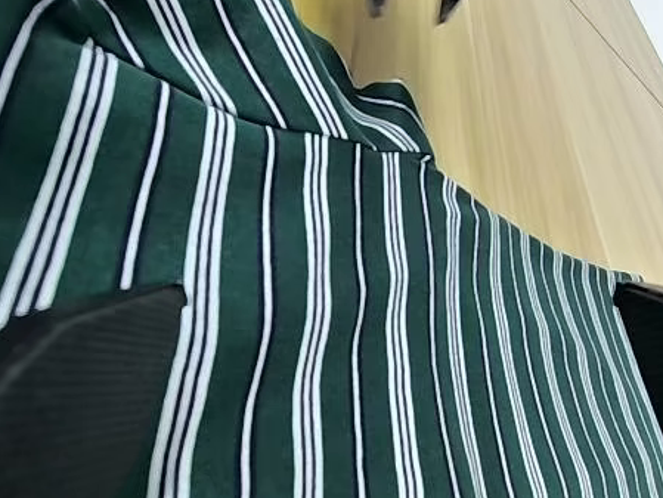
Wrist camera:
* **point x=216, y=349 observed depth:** 0.132 m.
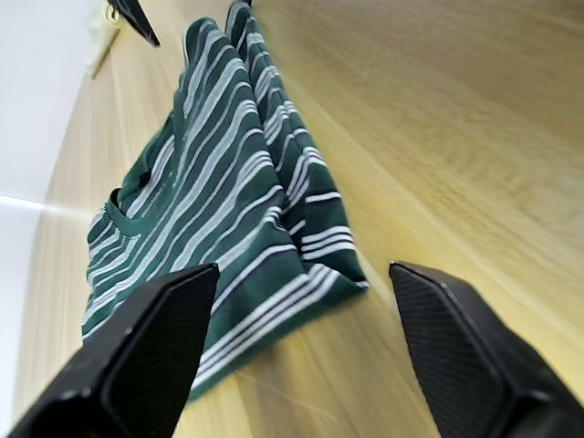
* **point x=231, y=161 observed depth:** 0.154 m.
